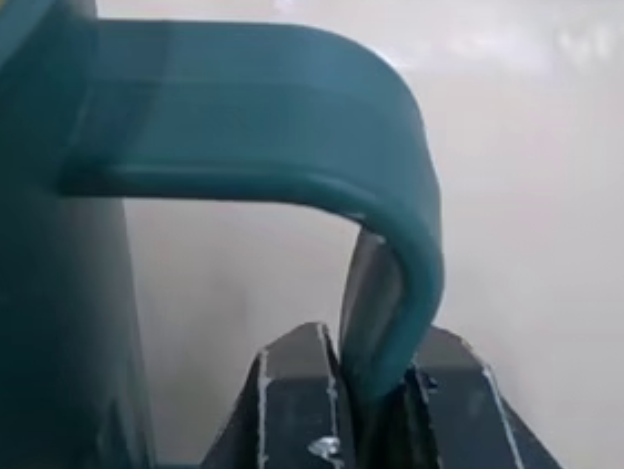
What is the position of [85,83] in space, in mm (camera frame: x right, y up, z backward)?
(-17, 11, -65)

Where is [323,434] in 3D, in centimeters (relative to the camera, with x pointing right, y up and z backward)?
(0.1, -1.6, -7.0)

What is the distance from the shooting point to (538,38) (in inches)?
8.43

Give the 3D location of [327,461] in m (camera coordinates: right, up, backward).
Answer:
(0.001, -0.018, -0.068)

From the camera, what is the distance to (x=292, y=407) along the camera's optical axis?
7.4cm

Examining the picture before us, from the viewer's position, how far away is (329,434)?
0.07 m

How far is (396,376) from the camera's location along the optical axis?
0.08 m

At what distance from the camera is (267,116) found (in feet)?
0.22

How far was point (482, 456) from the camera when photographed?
69mm

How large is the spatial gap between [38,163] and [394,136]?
2.7 cm

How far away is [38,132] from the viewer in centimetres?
5.9

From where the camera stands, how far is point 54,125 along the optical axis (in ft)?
0.20

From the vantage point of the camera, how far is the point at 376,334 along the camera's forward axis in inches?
2.89
